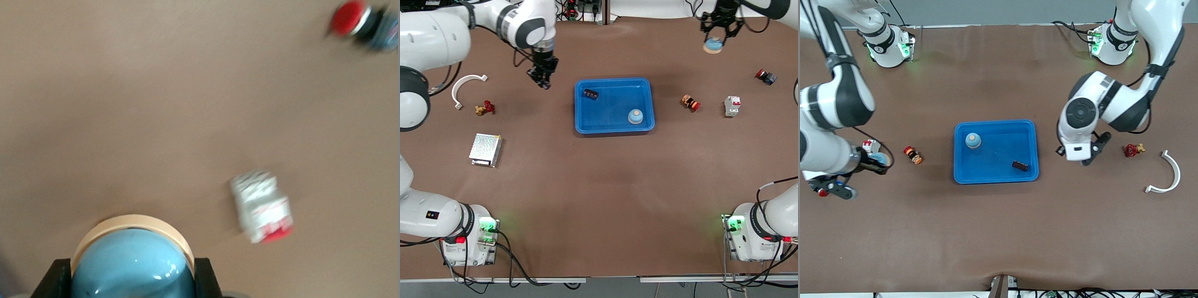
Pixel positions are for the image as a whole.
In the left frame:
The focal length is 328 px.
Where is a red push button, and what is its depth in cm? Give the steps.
Position in the image: (368, 22)
Endpoints: (362, 46), (378, 8)
Span in pixels = sqrt((378 - 362)**2 + (46 - 8)**2) = 41 px
Physical span ~ 4.6 cm
Depth = focal length * physical span / span in pixels = 328 * 4.6 / 41 = 36.8 cm
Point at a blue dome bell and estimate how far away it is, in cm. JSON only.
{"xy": [131, 291], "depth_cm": 13.4}
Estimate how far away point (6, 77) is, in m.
0.360
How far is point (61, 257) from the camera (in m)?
0.438
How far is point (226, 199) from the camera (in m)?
0.433
